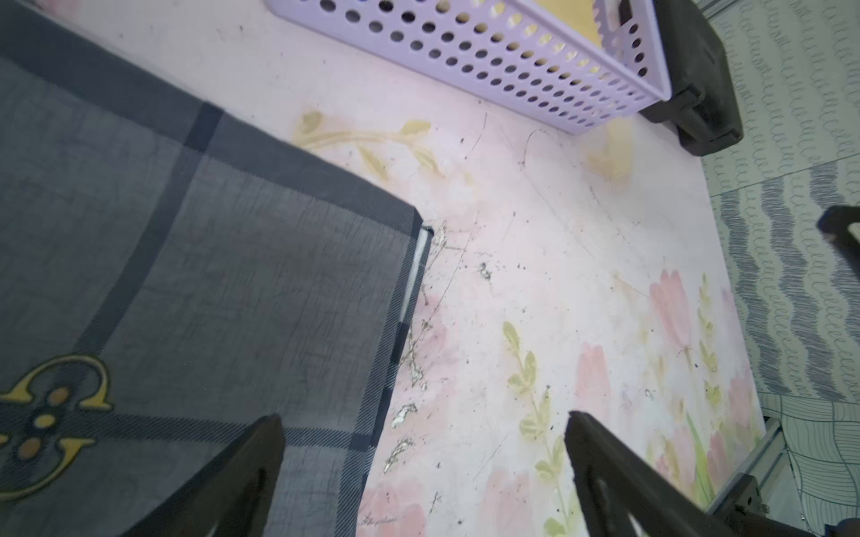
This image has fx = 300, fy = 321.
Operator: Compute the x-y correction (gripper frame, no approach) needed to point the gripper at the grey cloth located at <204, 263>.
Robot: left by 9.8 centimeters, up by 2.7 centimeters
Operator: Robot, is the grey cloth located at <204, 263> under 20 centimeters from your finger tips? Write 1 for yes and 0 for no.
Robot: 1
